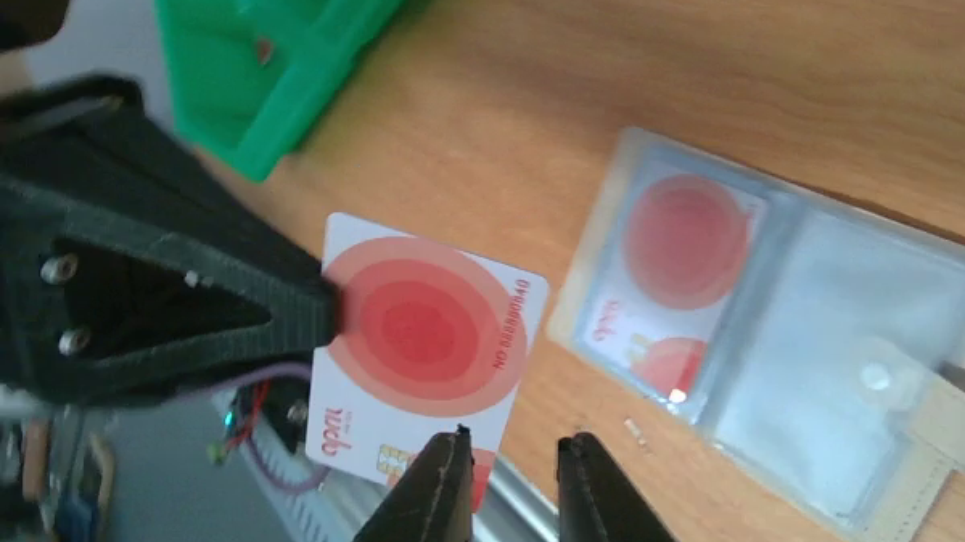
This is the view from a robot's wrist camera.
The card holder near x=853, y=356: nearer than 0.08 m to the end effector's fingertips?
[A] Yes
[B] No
[B] No
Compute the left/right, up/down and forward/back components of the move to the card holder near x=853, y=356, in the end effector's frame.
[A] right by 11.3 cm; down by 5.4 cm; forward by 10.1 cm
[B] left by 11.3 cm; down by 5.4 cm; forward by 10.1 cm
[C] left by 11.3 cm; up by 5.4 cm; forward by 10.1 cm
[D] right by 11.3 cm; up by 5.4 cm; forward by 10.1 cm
[A] right by 11.3 cm; down by 5.4 cm; forward by 10.1 cm
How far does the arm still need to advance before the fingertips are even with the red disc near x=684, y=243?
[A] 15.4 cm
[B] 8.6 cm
[A] 15.4 cm
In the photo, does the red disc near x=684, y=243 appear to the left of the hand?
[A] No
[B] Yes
[A] No
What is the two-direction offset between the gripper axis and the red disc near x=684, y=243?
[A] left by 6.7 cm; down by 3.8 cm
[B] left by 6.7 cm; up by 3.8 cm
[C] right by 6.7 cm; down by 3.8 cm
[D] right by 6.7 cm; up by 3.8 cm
[C] right by 6.7 cm; down by 3.8 cm
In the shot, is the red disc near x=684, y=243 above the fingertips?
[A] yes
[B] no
[A] yes
